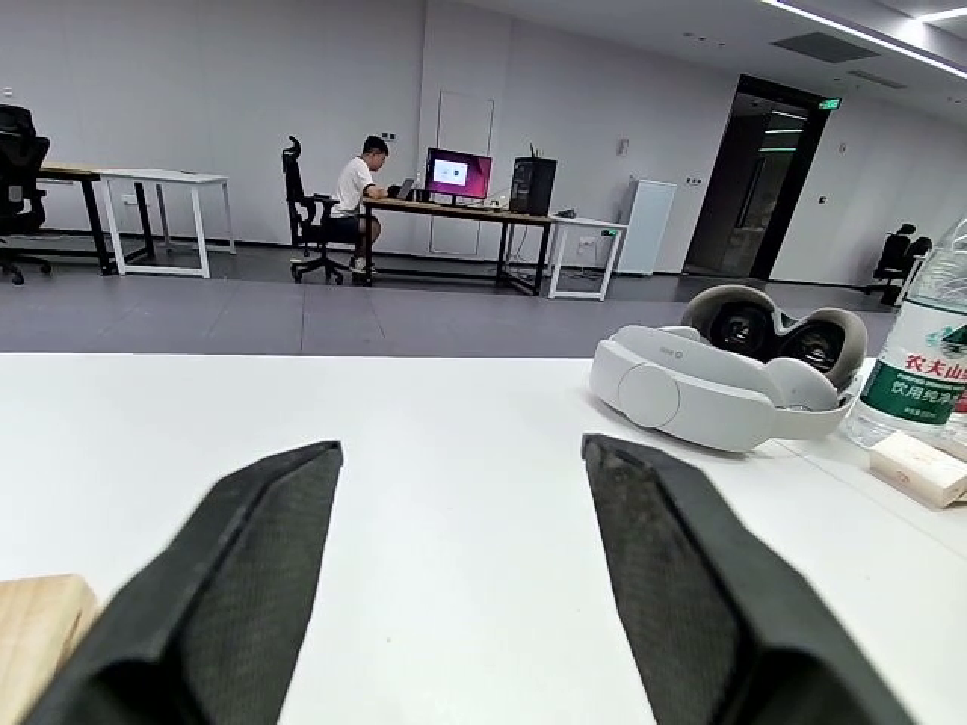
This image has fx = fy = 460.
(1) Longest visible extent of the white headset? Use inches. Digits only.
Solution: 7.4
